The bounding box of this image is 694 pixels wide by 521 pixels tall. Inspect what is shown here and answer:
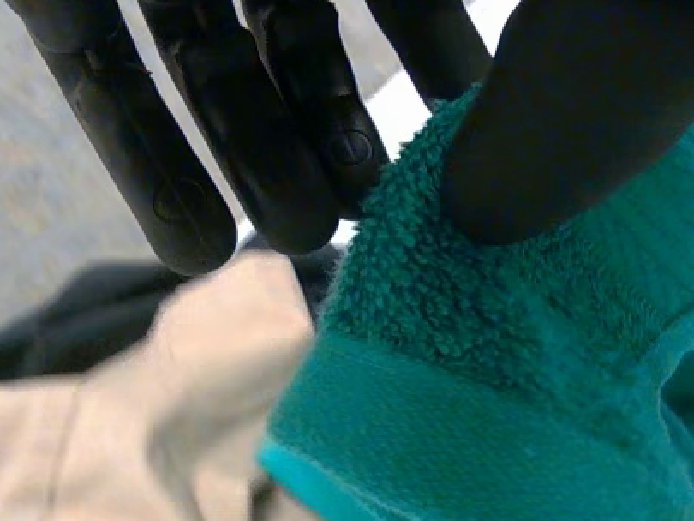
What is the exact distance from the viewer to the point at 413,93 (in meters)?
0.658

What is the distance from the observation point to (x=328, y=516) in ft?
0.913

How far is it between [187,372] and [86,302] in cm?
12.9

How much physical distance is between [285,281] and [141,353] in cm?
9.2

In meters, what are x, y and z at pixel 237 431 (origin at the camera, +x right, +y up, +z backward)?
(-0.045, -0.071, -0.281)

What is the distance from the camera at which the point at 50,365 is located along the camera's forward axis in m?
0.383

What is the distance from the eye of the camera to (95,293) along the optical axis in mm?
379

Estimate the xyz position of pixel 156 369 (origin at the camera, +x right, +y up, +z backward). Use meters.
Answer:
(-0.078, -0.045, -0.280)

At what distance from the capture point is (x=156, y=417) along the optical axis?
0.258 m

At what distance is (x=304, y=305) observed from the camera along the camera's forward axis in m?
0.342

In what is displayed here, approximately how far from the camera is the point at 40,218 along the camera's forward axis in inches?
25.25

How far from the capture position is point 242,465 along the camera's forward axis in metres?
0.275

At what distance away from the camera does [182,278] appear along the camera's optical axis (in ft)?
1.256

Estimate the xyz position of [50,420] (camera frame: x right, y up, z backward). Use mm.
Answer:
(-112, -61, -257)
